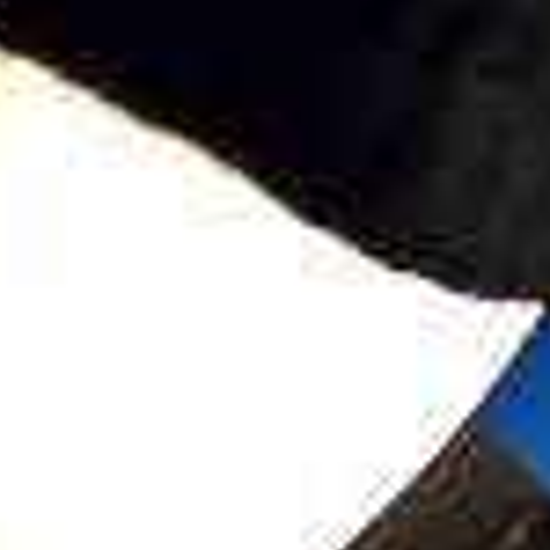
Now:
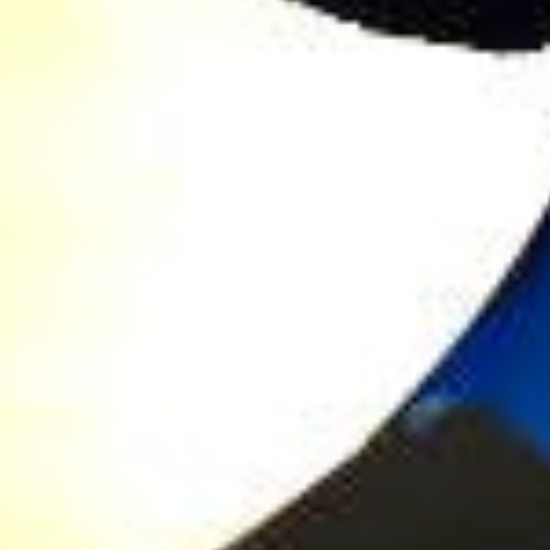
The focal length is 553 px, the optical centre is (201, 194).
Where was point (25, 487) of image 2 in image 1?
out of view
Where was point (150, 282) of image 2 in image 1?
[34, 542]
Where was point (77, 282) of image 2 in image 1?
out of view
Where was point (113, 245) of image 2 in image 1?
out of view
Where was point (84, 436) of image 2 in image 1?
out of view
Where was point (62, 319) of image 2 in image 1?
out of view
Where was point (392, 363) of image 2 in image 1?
[336, 522]
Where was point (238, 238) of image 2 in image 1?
[128, 490]
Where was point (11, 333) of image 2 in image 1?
out of view
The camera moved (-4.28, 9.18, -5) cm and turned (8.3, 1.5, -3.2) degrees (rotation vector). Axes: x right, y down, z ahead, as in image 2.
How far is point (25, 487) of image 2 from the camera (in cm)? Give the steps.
In image 1: out of view, so can't triangulate
Depth by eye ≈ 17.2 cm
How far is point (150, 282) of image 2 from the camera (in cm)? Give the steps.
In image 1: (34, 542)
Lens distortion: too large to triangulate
Depth by eye ≈ 17.5 cm
